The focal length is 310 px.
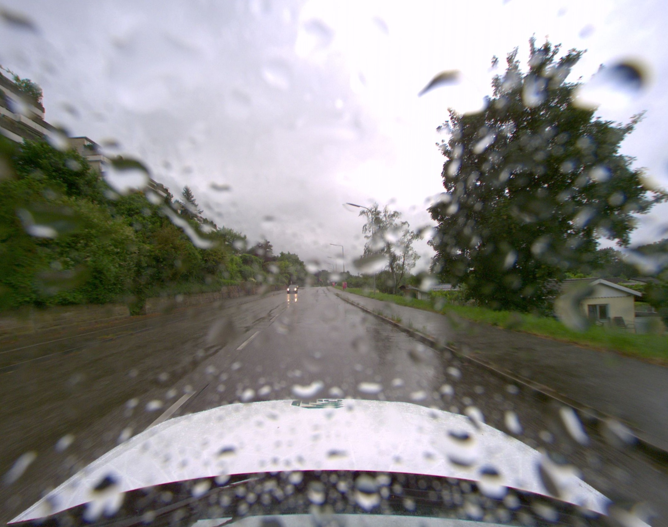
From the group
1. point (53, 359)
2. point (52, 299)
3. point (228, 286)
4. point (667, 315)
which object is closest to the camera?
point (53, 359)

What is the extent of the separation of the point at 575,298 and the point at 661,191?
275 inches

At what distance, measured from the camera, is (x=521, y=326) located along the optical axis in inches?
322

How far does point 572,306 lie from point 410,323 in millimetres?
14557

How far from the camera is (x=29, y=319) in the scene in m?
9.27

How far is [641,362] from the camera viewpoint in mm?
5129

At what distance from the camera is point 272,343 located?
7.77 meters

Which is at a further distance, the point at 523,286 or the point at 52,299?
the point at 523,286

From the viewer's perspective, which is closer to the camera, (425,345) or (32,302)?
(425,345)

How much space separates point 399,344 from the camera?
7.60 m

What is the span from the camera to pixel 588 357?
214 inches

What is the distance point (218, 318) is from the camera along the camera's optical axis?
14075 millimetres

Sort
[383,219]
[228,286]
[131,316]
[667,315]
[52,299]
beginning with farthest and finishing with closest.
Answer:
1. [383,219]
2. [228,286]
3. [131,316]
4. [667,315]
5. [52,299]

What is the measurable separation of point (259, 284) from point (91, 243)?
3921 centimetres

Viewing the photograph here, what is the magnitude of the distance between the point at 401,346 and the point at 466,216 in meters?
12.2

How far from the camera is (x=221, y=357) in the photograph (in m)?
6.20

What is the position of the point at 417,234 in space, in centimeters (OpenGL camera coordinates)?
(1315, 443, -5131)

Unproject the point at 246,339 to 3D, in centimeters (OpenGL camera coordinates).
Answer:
(-252, -214, -857)

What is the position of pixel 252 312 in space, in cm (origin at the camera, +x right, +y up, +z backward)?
(-460, -273, -1689)

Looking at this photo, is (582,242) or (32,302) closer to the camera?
(32,302)

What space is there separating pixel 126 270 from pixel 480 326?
49.2 ft

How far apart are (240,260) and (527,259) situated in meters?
40.5

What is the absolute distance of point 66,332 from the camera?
32.7 ft
